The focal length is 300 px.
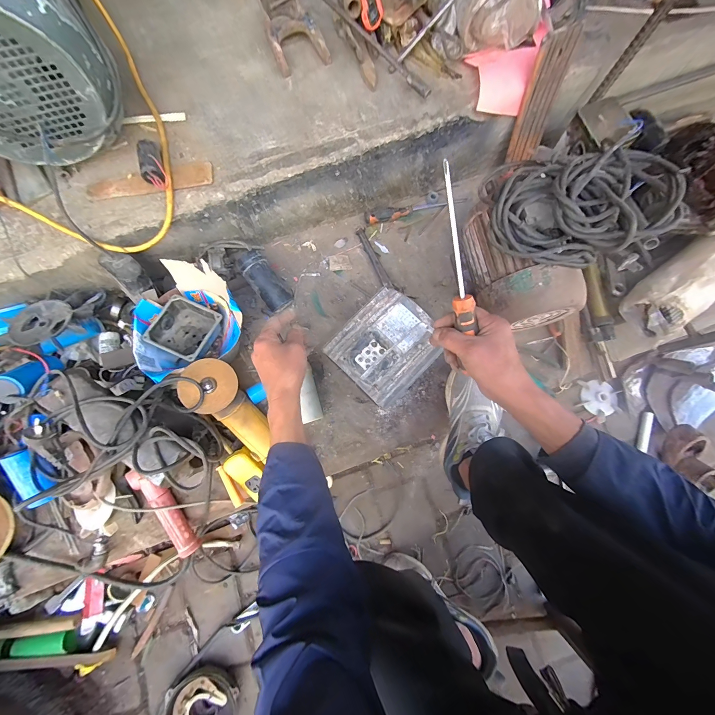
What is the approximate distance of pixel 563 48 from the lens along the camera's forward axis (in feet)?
1.688

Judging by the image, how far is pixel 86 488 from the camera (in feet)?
1.805

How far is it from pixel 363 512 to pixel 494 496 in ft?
1.456

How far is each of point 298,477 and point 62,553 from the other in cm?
63.4

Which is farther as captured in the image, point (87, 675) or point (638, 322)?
point (87, 675)

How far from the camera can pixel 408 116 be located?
0.560 metres

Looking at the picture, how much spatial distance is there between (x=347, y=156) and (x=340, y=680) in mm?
696

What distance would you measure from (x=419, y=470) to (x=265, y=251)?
0.659 metres

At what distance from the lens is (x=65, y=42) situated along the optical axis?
398mm

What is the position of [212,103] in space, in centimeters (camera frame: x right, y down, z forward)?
(-27.0, -47.4, 56.4)

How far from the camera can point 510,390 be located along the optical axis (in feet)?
1.139

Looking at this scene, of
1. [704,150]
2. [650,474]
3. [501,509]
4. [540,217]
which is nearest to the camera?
[650,474]

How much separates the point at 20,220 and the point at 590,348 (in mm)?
1111

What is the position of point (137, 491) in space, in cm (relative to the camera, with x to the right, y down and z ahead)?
(-42.7, 25.9, 58.7)

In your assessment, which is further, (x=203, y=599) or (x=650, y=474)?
(x=203, y=599)

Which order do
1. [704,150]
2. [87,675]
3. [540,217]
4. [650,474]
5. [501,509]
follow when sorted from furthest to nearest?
[87,675] → [704,150] → [540,217] → [501,509] → [650,474]

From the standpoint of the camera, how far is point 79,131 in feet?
1.562

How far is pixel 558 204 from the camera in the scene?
0.440m

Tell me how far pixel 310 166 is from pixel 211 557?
895 millimetres

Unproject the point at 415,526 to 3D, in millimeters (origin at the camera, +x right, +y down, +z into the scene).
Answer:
(145, 427, 764)

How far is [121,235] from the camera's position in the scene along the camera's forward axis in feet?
1.751

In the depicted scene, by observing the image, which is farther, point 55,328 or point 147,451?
point 55,328

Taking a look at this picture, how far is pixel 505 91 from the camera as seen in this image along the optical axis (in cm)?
57.2
